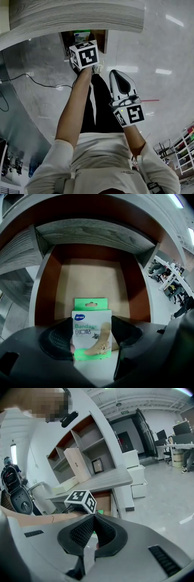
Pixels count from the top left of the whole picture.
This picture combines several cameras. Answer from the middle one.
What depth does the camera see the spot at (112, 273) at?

15.4 centimetres

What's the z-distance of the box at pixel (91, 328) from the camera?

8.3 centimetres

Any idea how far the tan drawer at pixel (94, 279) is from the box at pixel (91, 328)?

10.5 centimetres

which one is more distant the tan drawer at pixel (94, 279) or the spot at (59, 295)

the tan drawer at pixel (94, 279)

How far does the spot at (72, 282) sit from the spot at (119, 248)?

13.1 centimetres

